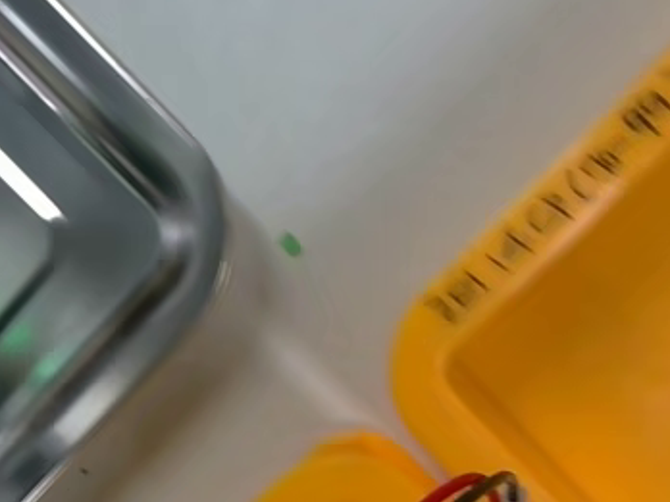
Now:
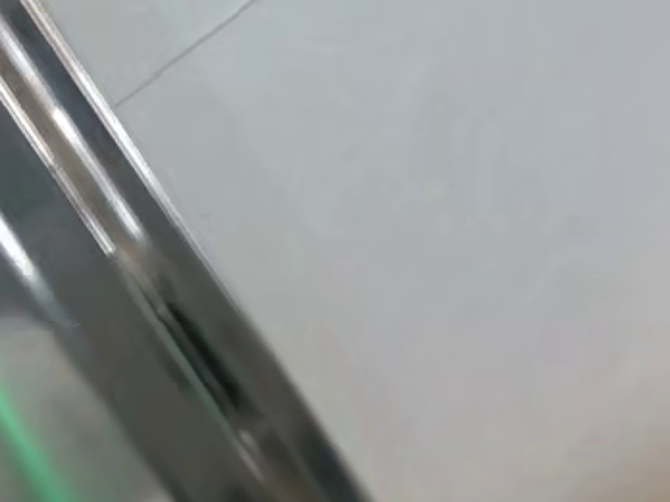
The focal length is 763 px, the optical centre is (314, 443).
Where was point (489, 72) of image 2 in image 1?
out of view
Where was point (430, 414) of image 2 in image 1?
[235, 49]
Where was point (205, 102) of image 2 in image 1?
out of view
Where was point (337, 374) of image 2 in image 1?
[140, 30]
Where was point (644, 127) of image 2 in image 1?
out of view
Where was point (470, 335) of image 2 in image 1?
out of view
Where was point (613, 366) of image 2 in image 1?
out of view
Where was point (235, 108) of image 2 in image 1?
out of view
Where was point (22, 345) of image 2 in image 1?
out of view
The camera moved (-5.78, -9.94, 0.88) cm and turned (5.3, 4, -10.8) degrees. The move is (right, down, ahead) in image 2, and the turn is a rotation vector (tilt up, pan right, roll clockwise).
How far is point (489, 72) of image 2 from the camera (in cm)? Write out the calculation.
Match in image 1: out of view, so can't triangulate
Estimated depth ≈ 23.1 cm
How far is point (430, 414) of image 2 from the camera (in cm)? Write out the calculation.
Match in image 1: (235, 49)
Lens distortion: small
Corrected for the turn = (235, 49) rotated by (-5.3, -4, 10.8) degrees = (252, 120)
Disparity in y = 120 - 414 = -294 px
Pixels from centre = 120 - 443 = -323 px
Depth = (focal length · move down - pixels from centre · move ahead) / disparity = (763 · (-9.94) - (-323) · 0.88) / (-294) = (-7584.22 - (-284.24)) / (-294) = -7299.98 / (-294) = 24.8 cm
